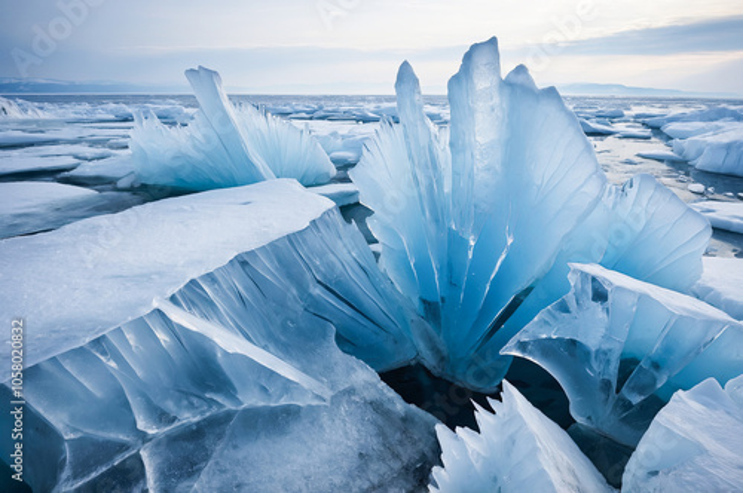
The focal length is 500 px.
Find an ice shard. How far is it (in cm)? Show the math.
Pixel: (507, 211)
Opposite edges: (358, 164), (697, 273)
Apparent size = √((697 - 358)² + (273 - 164)²) = 356 px
True size ≈ 140.0 cm
Distance = focal length × true size / apparent size = 500 × 140.0 / 356 = 196.6 cm
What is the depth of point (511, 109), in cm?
183.4
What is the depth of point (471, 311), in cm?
197.9
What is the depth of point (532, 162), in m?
1.816
